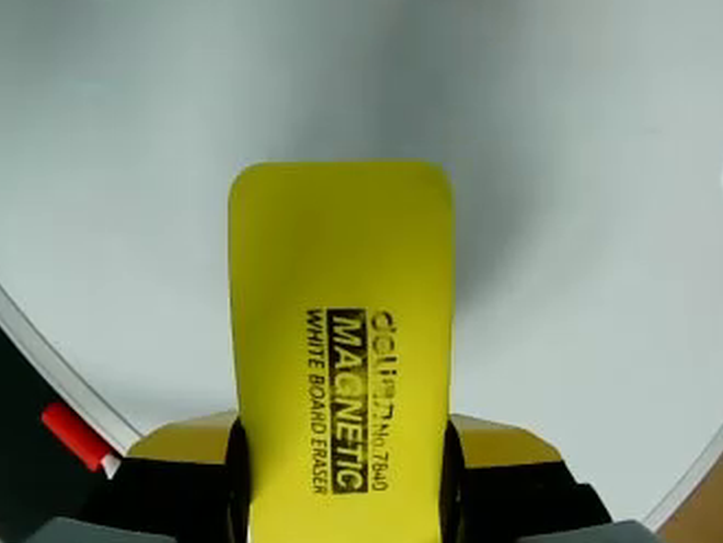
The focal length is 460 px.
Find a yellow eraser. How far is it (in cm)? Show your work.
Position in the image: (340, 244)
Endpoints: (237, 373), (448, 373)
Apparent size = 448 - 237 = 211 px
Real size ≈ 4.3 cm
Depth = focal length × real size / apparent size = 460 × 4.3 / 211 = 9.4 cm
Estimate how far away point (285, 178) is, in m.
0.092
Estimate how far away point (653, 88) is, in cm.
16.4
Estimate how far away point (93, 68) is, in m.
0.175
